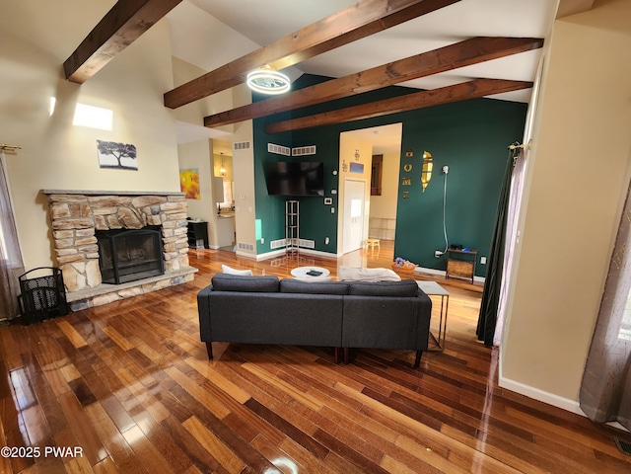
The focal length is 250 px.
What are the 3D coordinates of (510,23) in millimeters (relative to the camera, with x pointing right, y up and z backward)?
(1678, 1839, -2178)

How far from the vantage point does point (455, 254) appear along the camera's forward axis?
184 inches

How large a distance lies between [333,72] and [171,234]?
439 centimetres

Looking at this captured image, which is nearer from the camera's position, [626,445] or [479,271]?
[626,445]

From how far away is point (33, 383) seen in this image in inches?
80.7

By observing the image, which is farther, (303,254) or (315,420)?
(303,254)

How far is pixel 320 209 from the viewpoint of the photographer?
20.9 feet

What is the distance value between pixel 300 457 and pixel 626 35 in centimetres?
320

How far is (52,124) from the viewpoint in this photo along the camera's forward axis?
316 centimetres

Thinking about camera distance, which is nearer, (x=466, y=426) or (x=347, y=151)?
(x=466, y=426)

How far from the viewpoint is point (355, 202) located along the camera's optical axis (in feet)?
22.2

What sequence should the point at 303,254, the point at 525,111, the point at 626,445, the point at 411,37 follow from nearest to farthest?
the point at 626,445, the point at 411,37, the point at 525,111, the point at 303,254

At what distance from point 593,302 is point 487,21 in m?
2.44

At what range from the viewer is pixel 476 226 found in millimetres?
4523

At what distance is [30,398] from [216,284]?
1527mm

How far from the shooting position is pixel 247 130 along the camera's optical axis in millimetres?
5773

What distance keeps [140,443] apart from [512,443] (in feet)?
7.68

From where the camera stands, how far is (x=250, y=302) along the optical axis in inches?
87.0

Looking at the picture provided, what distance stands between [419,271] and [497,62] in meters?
3.51

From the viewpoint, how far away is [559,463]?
1.50 m

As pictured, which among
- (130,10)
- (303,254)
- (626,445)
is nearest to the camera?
(626,445)

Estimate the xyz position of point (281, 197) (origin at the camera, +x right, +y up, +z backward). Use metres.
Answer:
(-0.89, 1.04, -6.58)

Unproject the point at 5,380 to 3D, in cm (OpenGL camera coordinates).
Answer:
(-255, -118, -208)
